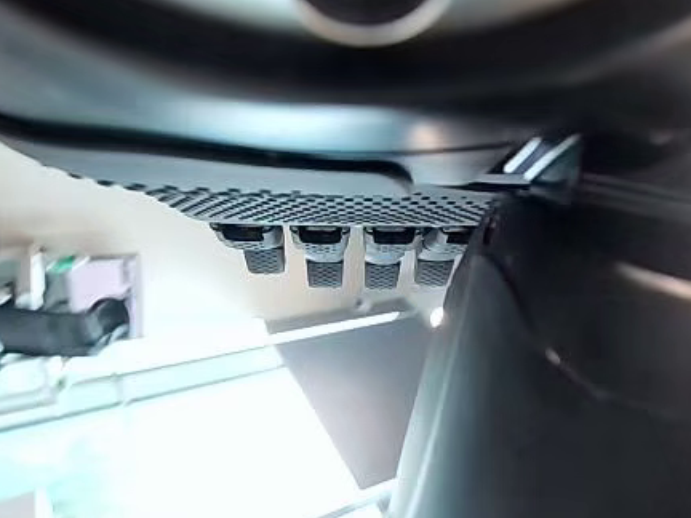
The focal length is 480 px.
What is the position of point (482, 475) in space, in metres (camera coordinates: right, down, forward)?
(0.017, 0.027, 0.057)

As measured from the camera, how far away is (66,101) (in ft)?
0.174

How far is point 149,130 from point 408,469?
0.185 ft

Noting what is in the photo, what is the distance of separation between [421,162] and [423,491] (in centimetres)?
4.4

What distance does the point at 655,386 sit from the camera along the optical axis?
0.048 meters

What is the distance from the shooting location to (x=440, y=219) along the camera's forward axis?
0.081 metres

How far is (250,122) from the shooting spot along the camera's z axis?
0.172 feet

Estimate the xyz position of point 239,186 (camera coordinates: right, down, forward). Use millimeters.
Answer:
(-15, -10, 68)

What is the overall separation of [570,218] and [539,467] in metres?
0.029

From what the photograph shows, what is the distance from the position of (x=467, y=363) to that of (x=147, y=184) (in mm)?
52

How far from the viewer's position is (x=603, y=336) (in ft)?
0.168

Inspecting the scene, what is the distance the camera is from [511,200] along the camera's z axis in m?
0.061

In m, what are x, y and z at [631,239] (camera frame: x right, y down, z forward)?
(0.032, -0.002, 0.053)

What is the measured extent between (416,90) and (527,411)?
0.125 feet

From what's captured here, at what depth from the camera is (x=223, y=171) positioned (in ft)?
0.207

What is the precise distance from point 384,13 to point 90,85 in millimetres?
30

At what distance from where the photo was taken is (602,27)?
0.142ft

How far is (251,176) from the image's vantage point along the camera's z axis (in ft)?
0.212
